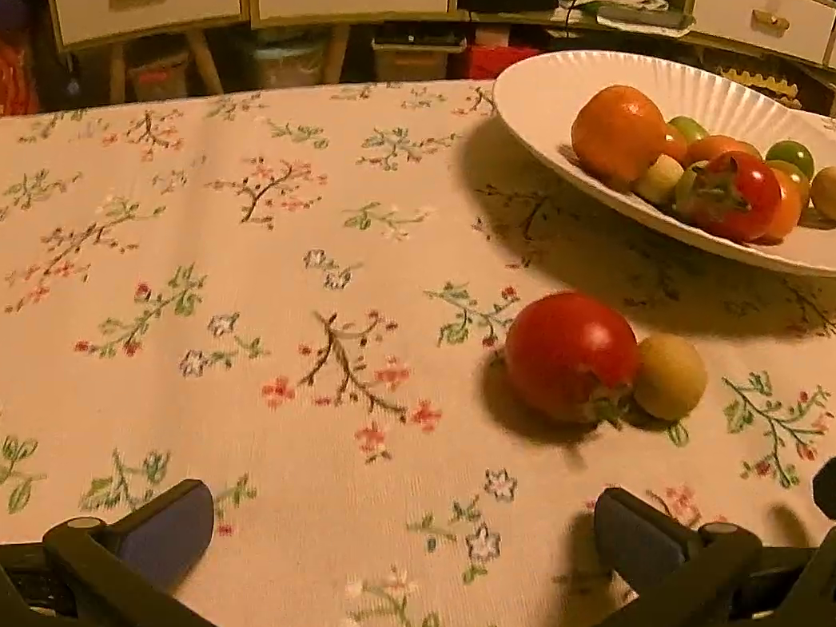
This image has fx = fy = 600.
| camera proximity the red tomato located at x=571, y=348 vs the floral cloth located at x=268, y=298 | The red tomato. |
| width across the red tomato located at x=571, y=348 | 3.8 centimeters. |
